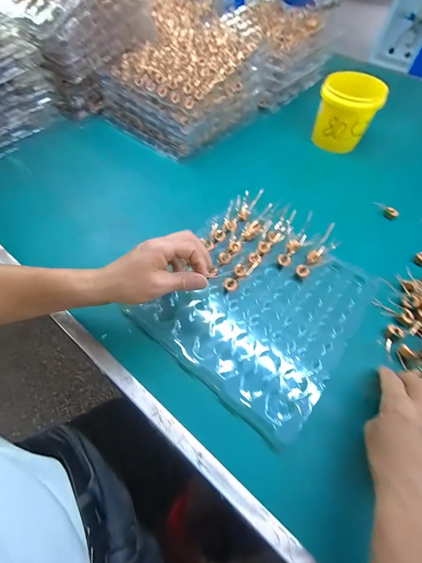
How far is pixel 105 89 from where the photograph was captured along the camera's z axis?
618 millimetres

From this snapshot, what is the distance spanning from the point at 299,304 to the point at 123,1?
77.7cm

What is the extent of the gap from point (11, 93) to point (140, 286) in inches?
22.48

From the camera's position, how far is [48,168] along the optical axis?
0.62 m

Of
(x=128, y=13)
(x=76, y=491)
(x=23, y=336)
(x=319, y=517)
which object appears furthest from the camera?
(x=23, y=336)

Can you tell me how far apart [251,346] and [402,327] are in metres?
0.22

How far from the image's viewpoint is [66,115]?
646mm

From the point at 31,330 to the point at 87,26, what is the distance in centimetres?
102.8

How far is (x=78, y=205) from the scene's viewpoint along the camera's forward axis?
0.67m

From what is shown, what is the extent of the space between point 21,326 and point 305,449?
3.894 ft

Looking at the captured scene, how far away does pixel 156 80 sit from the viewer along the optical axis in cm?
56.3

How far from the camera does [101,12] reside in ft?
1.88

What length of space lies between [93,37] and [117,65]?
97 mm

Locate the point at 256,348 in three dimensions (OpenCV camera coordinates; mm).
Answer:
(60, 90, 349)

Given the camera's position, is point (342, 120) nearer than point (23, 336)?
Yes

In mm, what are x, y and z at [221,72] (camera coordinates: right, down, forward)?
(21, -432, 543)

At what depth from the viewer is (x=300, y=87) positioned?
75.4 centimetres

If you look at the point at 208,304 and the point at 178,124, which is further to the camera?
the point at 178,124

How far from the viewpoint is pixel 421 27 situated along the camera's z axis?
165.6 centimetres

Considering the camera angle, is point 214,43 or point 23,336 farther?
point 23,336

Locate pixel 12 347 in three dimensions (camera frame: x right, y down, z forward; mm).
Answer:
(-787, 264, 1041)

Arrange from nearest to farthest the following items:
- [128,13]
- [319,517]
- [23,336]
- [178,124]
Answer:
1. [319,517]
2. [178,124]
3. [128,13]
4. [23,336]

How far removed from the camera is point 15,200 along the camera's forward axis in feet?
1.95
